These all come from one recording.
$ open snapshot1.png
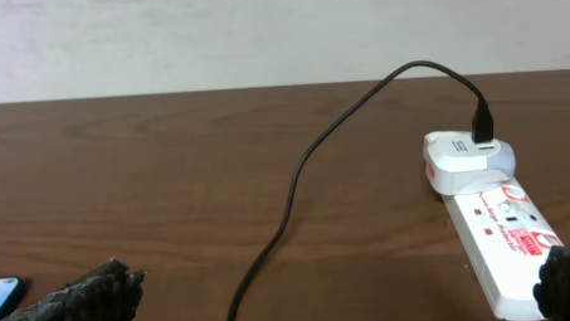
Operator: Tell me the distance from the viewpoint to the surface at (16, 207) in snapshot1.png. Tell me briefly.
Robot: Depth: 17.1 inches.
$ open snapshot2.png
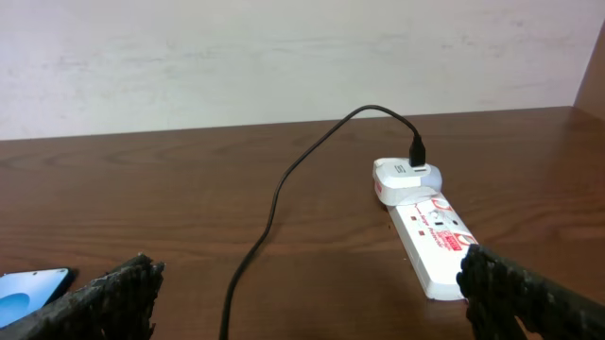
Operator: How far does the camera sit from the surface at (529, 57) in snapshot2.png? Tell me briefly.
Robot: 22.4 inches or so.
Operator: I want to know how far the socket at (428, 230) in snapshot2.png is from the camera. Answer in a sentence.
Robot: The socket at (428, 230) in snapshot2.png sits about 12.0 inches away.
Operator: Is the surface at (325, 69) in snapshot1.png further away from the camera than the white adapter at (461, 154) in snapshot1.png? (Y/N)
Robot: Y
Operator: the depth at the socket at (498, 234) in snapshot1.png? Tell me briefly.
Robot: Estimated at 11.3 inches.
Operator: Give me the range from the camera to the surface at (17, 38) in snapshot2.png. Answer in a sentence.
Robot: The depth is 20.8 inches.
